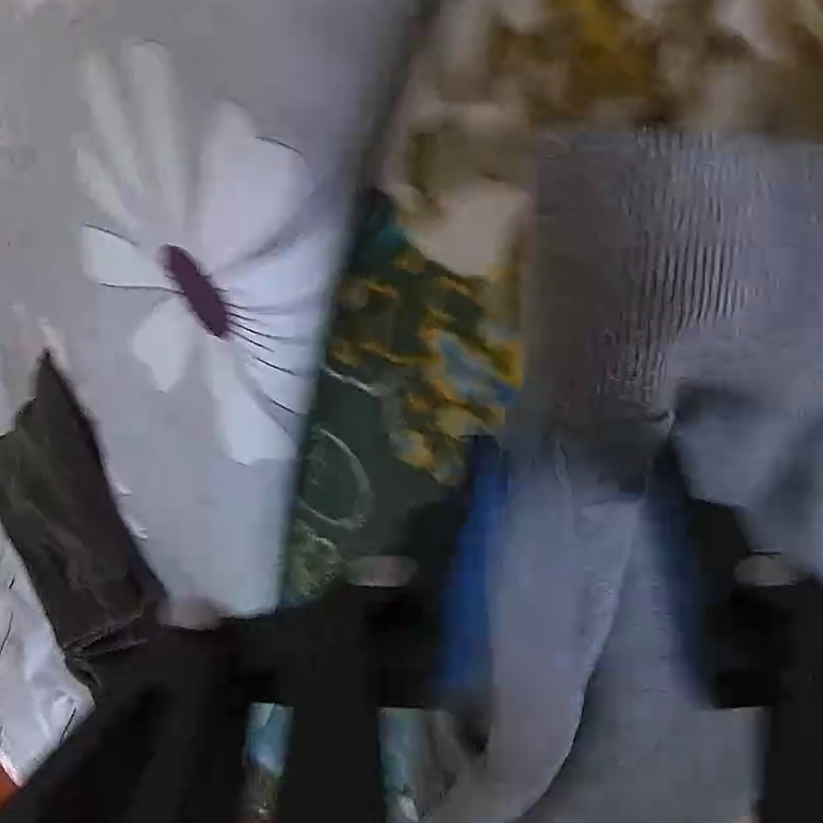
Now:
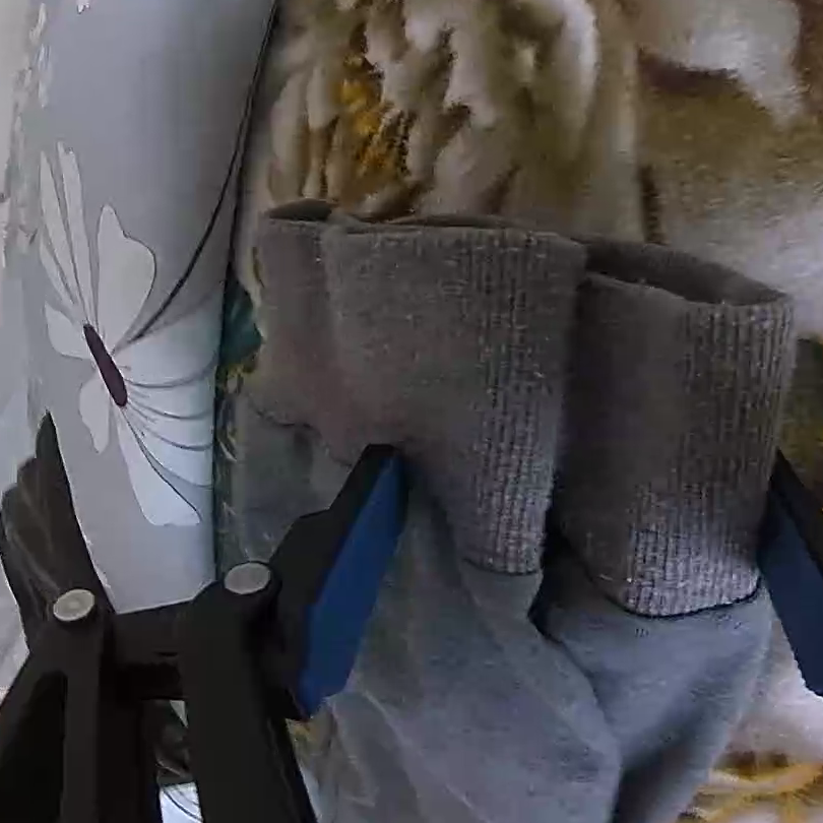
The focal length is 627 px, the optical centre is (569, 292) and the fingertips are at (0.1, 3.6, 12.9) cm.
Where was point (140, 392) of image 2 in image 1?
[250, 316]
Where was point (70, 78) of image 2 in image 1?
out of view
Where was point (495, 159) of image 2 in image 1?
[770, 90]
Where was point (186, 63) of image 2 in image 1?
out of view
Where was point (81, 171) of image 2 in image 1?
[177, 66]
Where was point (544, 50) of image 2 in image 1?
out of view
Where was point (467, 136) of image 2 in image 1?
[749, 67]
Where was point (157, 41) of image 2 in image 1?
out of view
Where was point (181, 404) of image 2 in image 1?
[299, 326]
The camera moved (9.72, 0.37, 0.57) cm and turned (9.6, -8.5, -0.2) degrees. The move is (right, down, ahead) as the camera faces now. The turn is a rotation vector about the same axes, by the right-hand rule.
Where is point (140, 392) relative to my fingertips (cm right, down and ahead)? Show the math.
In image 1: (250, 316)
Lens distortion: too large to triangulate
Depth ~ 21.9 cm
Right of the camera ~ -18.3 cm
Down from the camera ~ 4.2 cm
Offset = (right, down, depth) - fingertips = (-18.3, 4.2, 21.9) - (0.1, 3.6, 12.9) = (-18.4, 0.6, 9.0) cm
Would the fingertips close on that exact spot? no
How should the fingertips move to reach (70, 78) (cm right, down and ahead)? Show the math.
In image 1: out of view, so can't triangulate
Depth ~ 19.6 cm
Right of the camera ~ -21.7 cm
Down from the camera ~ -9.3 cm
Offset = (right, down, depth) - fingertips = (-21.7, -9.3, 19.6) - (0.1, 3.6, 12.9) = (-21.8, -12.9, 6.7) cm
Would the fingertips close on that exact spot? no
